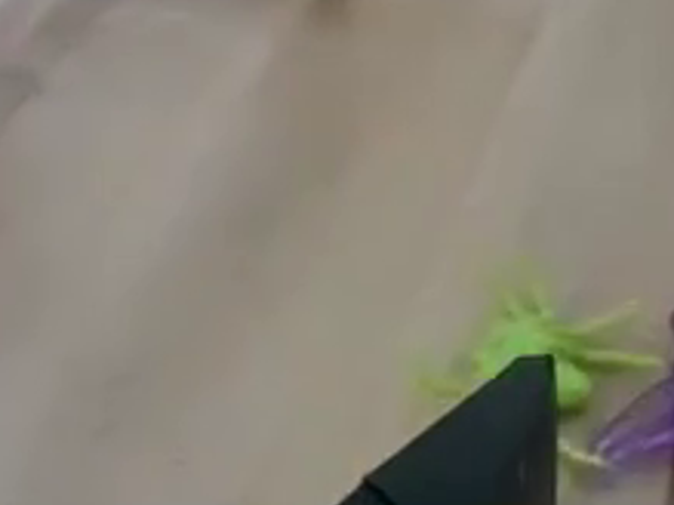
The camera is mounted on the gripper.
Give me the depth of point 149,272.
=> 0.158 m, roughly.
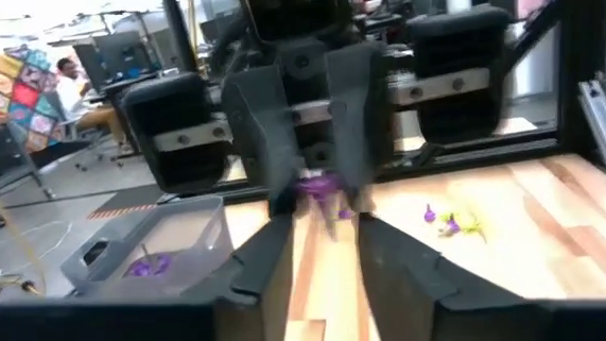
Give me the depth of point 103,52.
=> 3.885 m, roughly.
